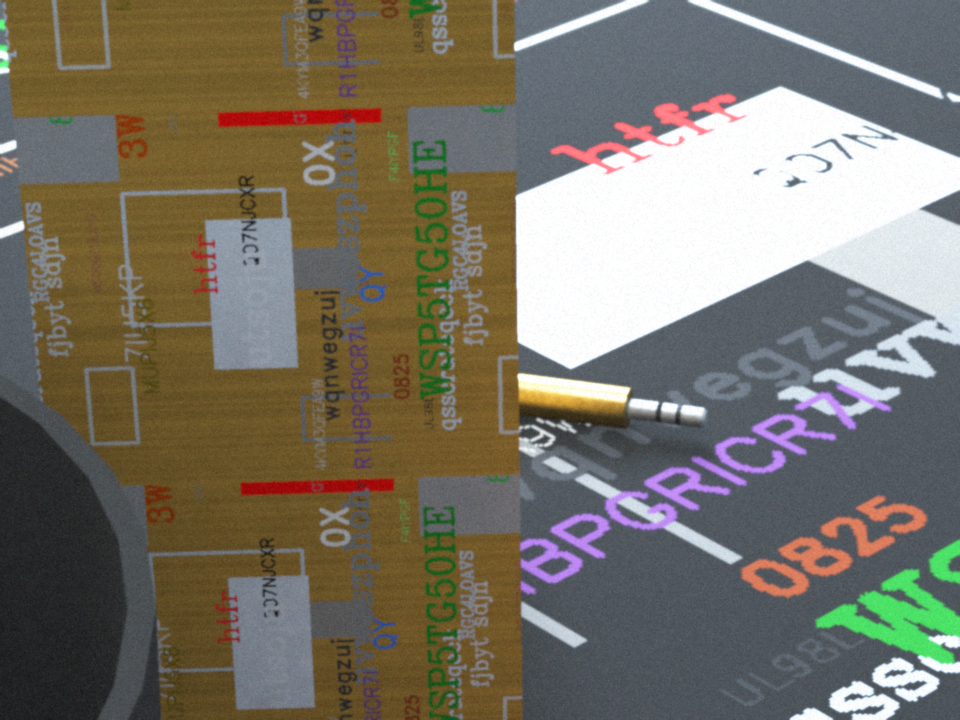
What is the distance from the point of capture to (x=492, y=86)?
15.71 inches

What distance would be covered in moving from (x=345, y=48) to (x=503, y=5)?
2.1 centimetres

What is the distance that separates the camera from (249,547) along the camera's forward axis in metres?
0.431

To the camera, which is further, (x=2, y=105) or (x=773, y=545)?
(x=2, y=105)

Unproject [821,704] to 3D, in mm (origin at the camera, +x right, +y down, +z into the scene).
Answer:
(52, 53, 482)

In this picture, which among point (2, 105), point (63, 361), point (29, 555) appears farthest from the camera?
point (2, 105)

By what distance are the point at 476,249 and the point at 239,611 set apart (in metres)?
0.064

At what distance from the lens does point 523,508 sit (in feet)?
1.748

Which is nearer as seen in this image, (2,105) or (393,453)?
(393,453)

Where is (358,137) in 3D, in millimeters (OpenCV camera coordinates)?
(-15, -28, 402)

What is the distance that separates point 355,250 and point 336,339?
13 mm

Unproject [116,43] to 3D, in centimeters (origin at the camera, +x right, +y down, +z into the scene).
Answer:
(-4.5, -4.0, 39.5)

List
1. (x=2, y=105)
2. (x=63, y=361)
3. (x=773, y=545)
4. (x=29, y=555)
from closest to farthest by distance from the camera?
1. (x=29, y=555)
2. (x=63, y=361)
3. (x=773, y=545)
4. (x=2, y=105)

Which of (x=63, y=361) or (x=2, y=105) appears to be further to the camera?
(x=2, y=105)

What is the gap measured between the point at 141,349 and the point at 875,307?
215 mm

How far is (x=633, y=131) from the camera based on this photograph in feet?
2.182

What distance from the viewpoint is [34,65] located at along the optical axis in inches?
15.58

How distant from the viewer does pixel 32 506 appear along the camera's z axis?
0.378 metres

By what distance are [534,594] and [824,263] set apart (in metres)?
0.129

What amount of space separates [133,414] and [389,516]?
0.038m

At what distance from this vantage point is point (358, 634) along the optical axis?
43.8 cm

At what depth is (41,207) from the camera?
1.330ft

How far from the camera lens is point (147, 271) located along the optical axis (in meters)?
0.410
